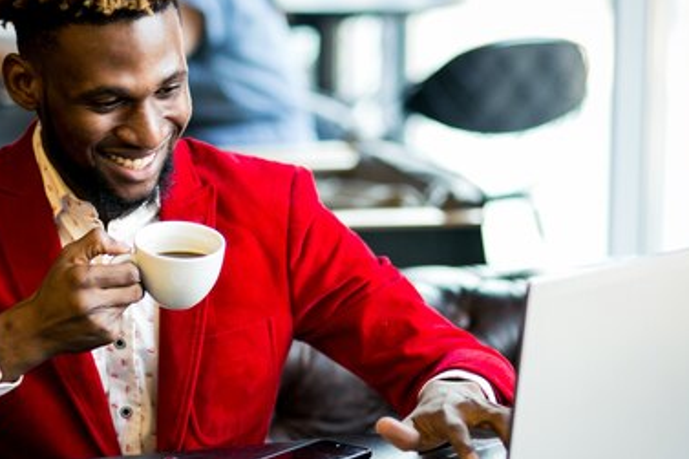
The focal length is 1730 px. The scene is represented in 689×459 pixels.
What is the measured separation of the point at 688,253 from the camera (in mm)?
1670

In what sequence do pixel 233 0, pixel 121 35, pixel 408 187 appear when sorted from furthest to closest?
pixel 233 0 > pixel 408 187 > pixel 121 35

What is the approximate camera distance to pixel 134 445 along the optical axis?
2.18 meters

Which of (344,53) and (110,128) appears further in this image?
(344,53)

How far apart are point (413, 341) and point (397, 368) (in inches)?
1.6

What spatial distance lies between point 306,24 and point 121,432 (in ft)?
16.0

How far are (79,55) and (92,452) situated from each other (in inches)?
19.3

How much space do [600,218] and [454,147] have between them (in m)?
1.35

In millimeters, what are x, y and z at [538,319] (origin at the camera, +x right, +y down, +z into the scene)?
(174, 81, 1562)

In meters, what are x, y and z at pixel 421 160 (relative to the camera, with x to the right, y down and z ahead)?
(0.18, -0.16, 4.10)

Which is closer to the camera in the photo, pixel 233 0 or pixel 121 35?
pixel 121 35

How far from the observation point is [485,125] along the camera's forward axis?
5.02 meters

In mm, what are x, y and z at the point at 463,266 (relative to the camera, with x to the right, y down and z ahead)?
(251, 77, 3663)

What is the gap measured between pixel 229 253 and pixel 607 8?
6.51 metres

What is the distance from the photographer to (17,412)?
6.97 feet

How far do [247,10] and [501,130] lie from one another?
83cm

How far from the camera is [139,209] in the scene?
2168 millimetres

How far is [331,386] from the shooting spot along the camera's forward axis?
2815mm

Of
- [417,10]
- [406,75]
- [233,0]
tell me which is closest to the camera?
[233,0]

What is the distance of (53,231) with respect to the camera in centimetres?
215

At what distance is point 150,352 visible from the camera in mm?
2183

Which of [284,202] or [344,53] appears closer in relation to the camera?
[284,202]

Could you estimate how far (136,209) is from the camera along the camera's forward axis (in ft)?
7.08
